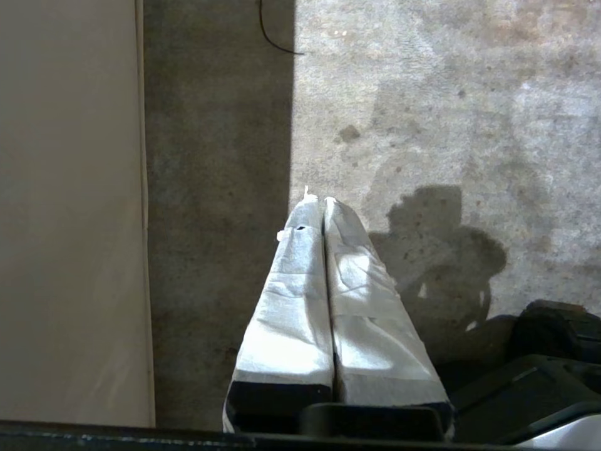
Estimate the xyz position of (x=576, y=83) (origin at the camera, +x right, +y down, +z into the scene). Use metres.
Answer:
(0.322, -0.165, 0.486)

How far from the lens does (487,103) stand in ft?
1.607

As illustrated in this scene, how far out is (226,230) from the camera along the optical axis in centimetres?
52.0

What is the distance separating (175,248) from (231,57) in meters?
0.247

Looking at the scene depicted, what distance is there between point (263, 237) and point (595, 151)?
41.8cm

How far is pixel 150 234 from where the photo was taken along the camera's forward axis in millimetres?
519

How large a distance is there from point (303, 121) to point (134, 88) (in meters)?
0.226

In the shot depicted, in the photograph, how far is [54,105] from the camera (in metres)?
0.204

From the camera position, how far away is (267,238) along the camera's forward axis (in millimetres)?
524

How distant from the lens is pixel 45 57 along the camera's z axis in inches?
7.58

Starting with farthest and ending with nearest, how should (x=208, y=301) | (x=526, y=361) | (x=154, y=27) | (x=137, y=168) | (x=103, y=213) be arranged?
(x=208, y=301), (x=154, y=27), (x=526, y=361), (x=137, y=168), (x=103, y=213)

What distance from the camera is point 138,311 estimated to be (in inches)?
13.85

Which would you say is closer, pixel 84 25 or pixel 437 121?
pixel 84 25

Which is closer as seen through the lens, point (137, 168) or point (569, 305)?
point (137, 168)

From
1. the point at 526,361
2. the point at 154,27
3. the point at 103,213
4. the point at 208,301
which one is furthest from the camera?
the point at 208,301

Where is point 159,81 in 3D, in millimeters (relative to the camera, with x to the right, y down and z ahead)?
(-169, -173, 480)

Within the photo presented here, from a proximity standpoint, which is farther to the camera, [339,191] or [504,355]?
[504,355]

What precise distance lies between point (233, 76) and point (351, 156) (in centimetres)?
17.2

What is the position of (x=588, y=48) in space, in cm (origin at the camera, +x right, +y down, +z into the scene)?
(32.8, -20.2, 47.8)

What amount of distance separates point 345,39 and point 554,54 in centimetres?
24.0

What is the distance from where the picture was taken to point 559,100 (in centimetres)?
49.0

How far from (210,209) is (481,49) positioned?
374 mm

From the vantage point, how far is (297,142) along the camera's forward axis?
49.8cm
